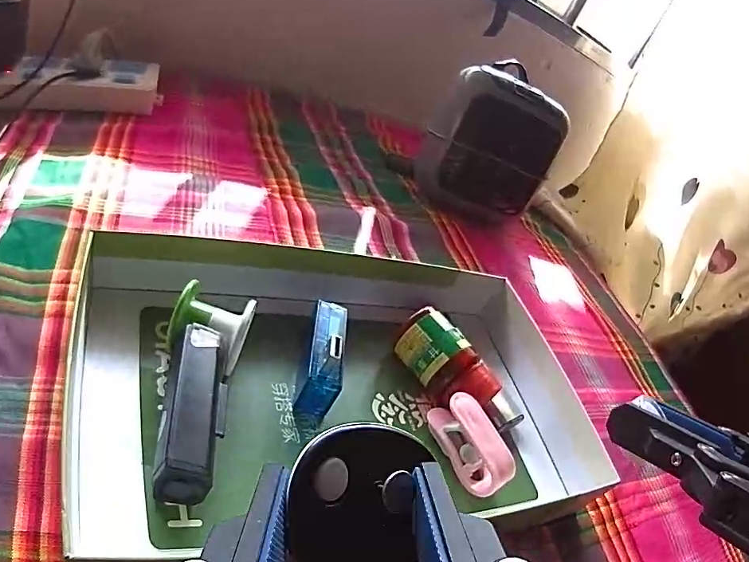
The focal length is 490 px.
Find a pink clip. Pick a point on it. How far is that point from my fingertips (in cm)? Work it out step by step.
Where the fingertips would meet: pixel (346, 479), depth ≈ 13.1 cm
Pink clip: pixel (465, 434), depth ≈ 21.6 cm
Ahead = object depth - fingertip depth = 21.6 - 13.1 = 8.5 cm
Right of the fingertips ≈ 5.4 cm
Down from the fingertips ≈ 0.3 cm
Distance = sqrt(ahead^2 + right^2 + down^2) = sqrt(8.5^2 + 5.4^2 + 0.3^2) = 10.1 cm
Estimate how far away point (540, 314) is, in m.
0.368
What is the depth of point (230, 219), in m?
0.298
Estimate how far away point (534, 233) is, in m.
0.486
